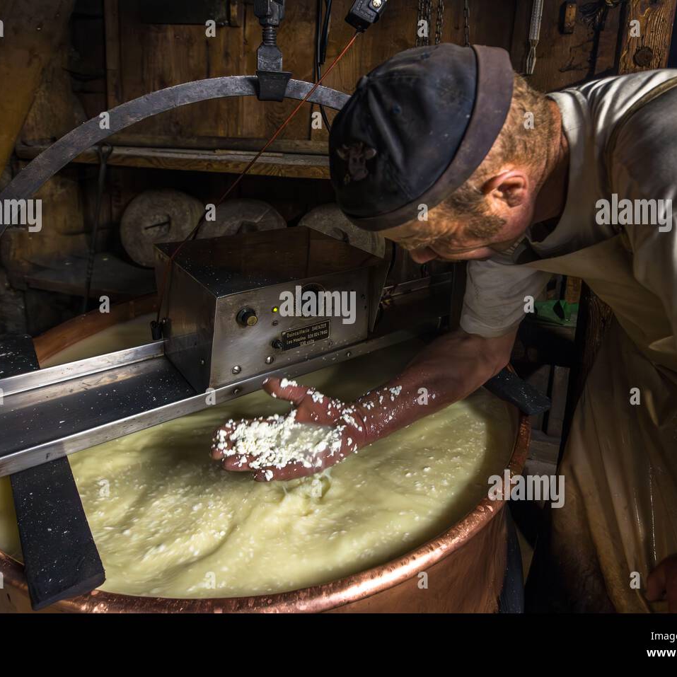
What is the true length of the metal control box, not its size in pixels (mm)? Answer in a sentence.
Answer:
End to end, the metal control box spans about 393 millimetres.
Which one is more in the foreground, the copper cheese vat at pixel column 376, row 588 or the metal control box? Answer in a sentence.
Answer:
Comparing the copper cheese vat at pixel column 376, row 588 with the metal control box, the nearer to the camera is the copper cheese vat.
